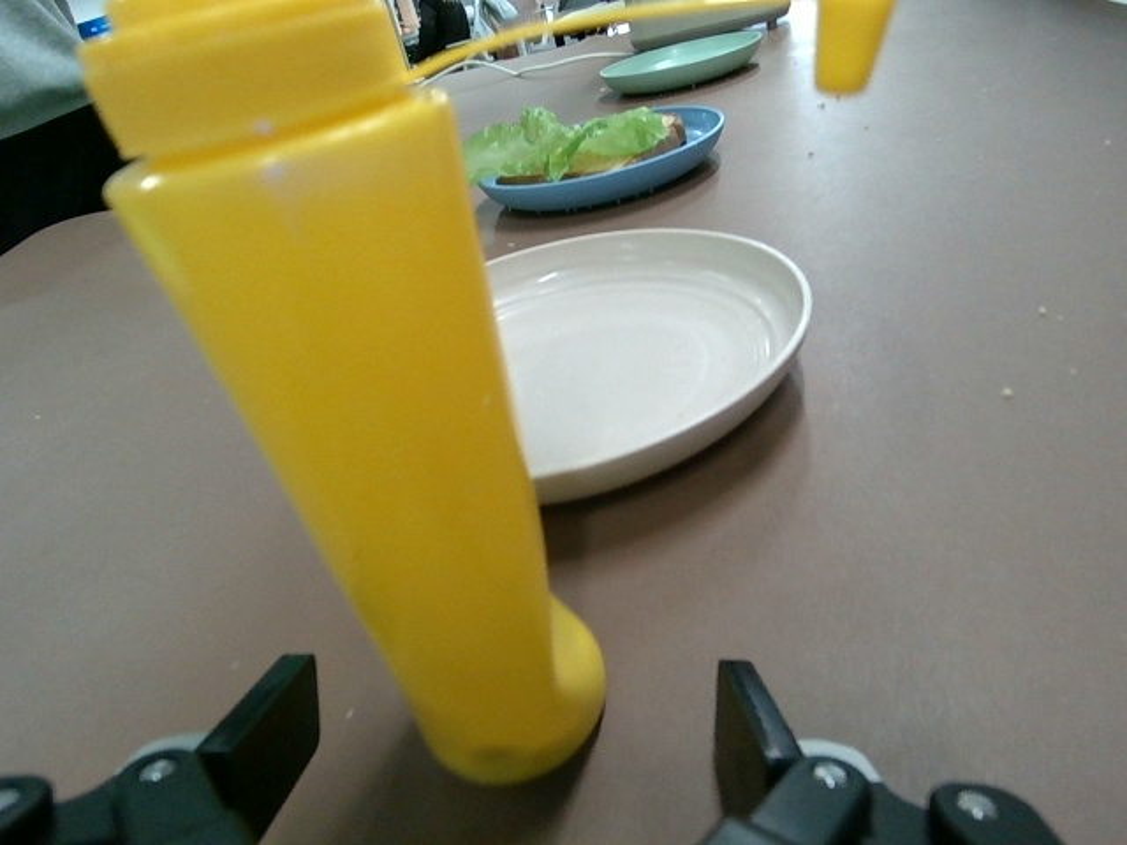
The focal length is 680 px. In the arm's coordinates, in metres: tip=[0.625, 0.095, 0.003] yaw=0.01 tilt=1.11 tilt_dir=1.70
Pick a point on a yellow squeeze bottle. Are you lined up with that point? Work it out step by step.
Yellow squeeze bottle: pixel (370, 405)
Where the gripper would land if lowered vertically: (530, 689)
Gap right in the image ≈ 0.007 m (as if seen from straight overhead; perspective puts the point's pixel left of the landing spot)
Gap up in the image ≈ -0.025 m (as if seen from straight overhead; perspective puts the point's pixel above the landing spot)
Image right, in the arm's axes = (cos(yaw), sin(yaw)) = (cos(0.01), sin(0.01)) = (1.000, 0.010)
Image up, in the arm's axes = (-sin(yaw), cos(yaw)) = (-0.010, 1.000)
Move = gap right · image right + gap up · image up = 0.007 · (1.000, 0.010) + (-0.025) · (-0.010, 1.000) = (0.007, -0.025) m
Goal = tip + move = (0.625, 0.095) + (0.007, -0.025) = (0.632, 0.070) m
Distance to move = √(0.007² + (-0.025)²) = 0.026 m
Lined up (within 0.02 m)? 0.026 ≥ 0.02, so no
